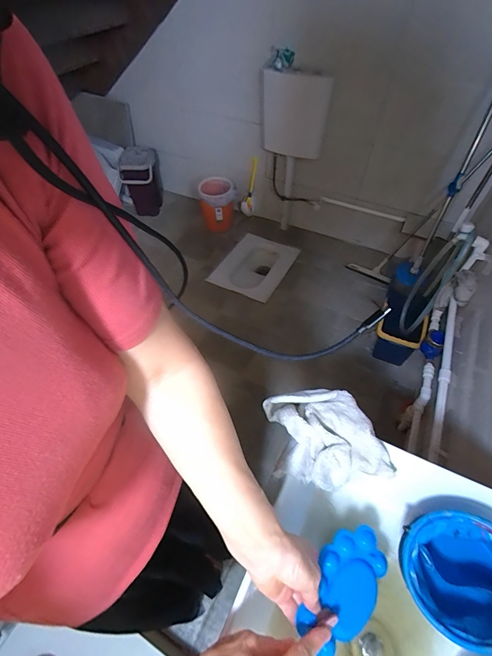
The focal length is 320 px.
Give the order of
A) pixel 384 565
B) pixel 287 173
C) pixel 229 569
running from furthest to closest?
pixel 287 173, pixel 229 569, pixel 384 565

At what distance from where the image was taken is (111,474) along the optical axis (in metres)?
0.33

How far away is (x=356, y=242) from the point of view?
78.27 inches

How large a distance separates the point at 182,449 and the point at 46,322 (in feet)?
0.62

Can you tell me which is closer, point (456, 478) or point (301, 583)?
point (301, 583)

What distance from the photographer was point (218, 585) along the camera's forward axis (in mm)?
834

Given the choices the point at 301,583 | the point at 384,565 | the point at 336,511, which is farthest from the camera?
the point at 336,511

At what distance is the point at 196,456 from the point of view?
0.32 meters

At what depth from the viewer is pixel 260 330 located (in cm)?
164.8

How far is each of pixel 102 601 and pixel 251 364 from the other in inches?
52.71

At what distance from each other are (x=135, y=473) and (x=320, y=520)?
336mm

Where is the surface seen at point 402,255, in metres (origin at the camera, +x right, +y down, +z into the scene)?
(0.889, -0.410, 1.818)

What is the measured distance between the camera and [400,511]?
51.4 centimetres

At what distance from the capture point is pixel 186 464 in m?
0.33

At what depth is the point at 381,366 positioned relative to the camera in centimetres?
152.3

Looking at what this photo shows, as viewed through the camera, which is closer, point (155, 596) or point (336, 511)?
point (155, 596)

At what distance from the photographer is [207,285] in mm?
1815

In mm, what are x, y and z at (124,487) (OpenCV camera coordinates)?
(-129, 169, 340)

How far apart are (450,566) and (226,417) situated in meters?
0.43

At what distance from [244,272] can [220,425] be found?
1.82 m

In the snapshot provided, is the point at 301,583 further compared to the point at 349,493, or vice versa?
the point at 349,493

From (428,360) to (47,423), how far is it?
132.1 centimetres

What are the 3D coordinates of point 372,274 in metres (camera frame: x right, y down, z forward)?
(0.730, -0.310, 1.842)
